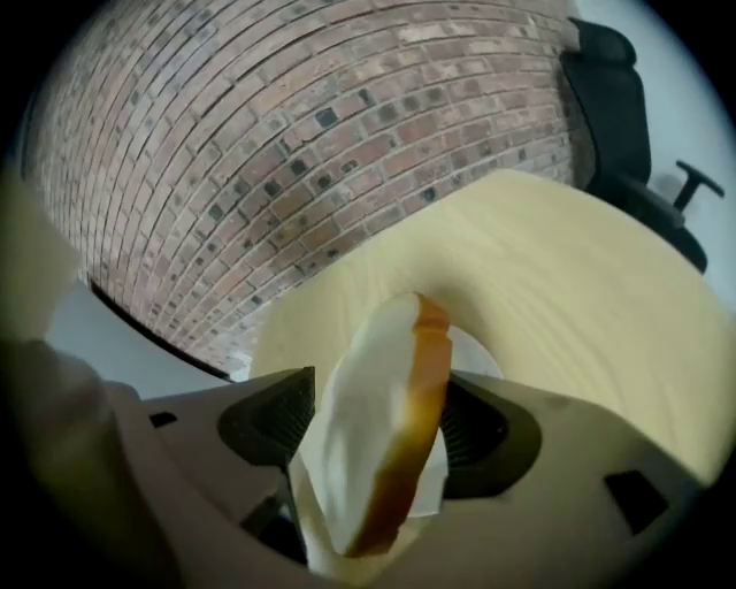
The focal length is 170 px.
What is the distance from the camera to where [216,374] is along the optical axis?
3.211 feet

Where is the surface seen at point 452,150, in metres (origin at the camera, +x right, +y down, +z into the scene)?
(0.230, -0.389, 0.377)

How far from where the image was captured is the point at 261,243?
46.5 cm

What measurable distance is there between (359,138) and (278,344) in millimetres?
478

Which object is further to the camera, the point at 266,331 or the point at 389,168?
the point at 389,168

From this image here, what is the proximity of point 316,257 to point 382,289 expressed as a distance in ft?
1.234

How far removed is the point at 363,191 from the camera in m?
0.428

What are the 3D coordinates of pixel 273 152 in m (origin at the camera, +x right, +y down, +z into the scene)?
(-0.229, -0.329, 0.318)

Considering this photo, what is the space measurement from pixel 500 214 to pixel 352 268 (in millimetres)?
242

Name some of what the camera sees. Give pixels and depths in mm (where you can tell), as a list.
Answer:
- bread slice [390,380]
- white plate [475,351]: 117 mm

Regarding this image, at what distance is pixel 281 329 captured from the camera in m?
0.291

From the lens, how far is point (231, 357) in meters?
0.837

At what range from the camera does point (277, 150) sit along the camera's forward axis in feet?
1.041

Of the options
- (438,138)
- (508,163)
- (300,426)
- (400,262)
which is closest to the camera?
(300,426)

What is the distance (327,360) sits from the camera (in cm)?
19.5

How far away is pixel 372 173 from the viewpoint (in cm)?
39.9

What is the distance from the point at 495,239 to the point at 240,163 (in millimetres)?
547

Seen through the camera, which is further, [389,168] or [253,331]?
[253,331]
